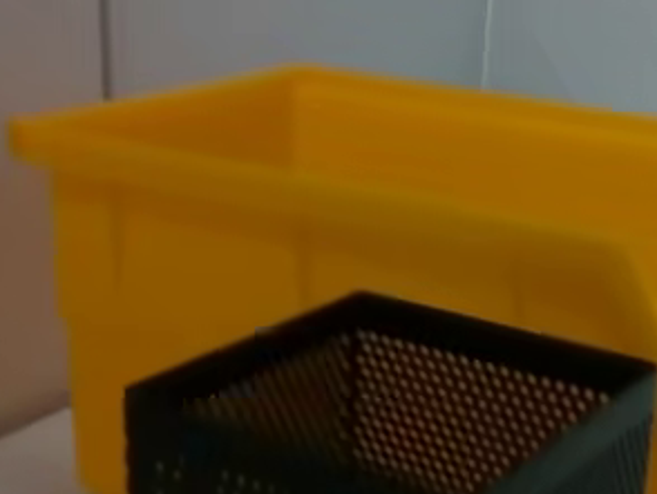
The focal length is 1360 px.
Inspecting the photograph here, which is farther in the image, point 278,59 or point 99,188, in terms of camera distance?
point 278,59

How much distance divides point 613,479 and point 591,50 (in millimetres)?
612

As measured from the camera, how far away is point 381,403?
293 mm

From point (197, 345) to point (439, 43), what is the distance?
0.440 m

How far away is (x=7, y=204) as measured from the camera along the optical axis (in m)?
0.473

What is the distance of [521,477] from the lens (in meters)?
0.210

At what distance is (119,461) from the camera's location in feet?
1.359

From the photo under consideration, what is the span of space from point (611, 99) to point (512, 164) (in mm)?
396

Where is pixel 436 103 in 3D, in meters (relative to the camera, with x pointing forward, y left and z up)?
(0.459, -0.036, 0.048)

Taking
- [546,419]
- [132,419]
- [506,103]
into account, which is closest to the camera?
[132,419]

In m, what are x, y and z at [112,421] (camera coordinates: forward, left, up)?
(0.406, 0.063, -0.052)

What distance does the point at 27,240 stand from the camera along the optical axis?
48.3 cm

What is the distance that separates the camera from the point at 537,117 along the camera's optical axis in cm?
44.2

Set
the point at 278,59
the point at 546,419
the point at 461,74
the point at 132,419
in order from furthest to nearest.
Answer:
1. the point at 461,74
2. the point at 278,59
3. the point at 546,419
4. the point at 132,419

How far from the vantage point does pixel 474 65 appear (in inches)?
32.88

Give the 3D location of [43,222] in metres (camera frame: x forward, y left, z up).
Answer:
(0.488, 0.098, 0.008)

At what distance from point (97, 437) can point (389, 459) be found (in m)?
0.144

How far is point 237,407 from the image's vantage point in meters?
0.263

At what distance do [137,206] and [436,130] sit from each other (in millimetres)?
126

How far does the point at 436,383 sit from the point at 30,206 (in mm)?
238

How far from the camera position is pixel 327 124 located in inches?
18.98

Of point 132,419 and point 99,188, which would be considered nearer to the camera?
point 132,419

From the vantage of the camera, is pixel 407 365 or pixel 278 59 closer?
pixel 407 365
